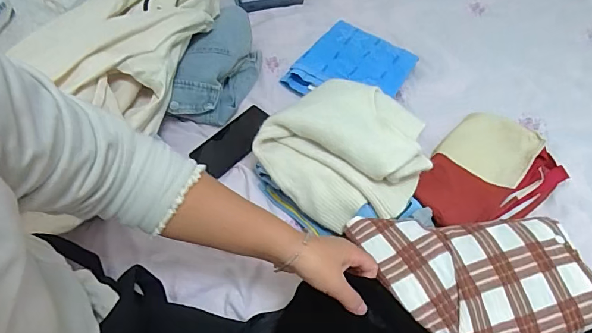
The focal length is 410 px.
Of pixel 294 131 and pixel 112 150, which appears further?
pixel 294 131

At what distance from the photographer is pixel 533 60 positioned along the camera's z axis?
0.884 meters

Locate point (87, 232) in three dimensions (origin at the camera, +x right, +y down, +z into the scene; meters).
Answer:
(-0.328, 0.104, 0.643)

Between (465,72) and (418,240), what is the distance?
468 mm

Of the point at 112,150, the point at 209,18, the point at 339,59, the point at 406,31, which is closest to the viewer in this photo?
the point at 112,150

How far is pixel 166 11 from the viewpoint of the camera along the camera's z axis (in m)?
0.706

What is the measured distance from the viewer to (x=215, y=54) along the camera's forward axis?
0.760 m

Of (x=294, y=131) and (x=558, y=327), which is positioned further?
(x=294, y=131)

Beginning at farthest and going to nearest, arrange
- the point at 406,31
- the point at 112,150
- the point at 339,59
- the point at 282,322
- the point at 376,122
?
the point at 406,31 → the point at 339,59 → the point at 376,122 → the point at 282,322 → the point at 112,150

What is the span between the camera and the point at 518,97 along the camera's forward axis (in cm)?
80.6

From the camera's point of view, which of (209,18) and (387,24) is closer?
(209,18)

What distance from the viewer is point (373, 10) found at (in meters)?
0.958

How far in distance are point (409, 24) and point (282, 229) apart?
28.04 inches

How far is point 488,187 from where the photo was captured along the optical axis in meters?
0.665

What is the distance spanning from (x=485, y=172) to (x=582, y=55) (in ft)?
1.530

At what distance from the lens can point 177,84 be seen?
2.341 ft

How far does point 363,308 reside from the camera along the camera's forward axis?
448mm

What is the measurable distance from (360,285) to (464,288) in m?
0.132

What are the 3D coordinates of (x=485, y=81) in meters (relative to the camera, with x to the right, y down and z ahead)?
(0.387, -0.173, 0.824)

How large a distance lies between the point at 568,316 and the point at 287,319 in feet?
1.088

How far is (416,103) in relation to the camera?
0.795 metres

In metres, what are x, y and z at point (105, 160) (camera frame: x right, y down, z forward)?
(-0.153, -0.005, 0.329)

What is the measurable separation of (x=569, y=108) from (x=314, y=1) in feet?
1.952
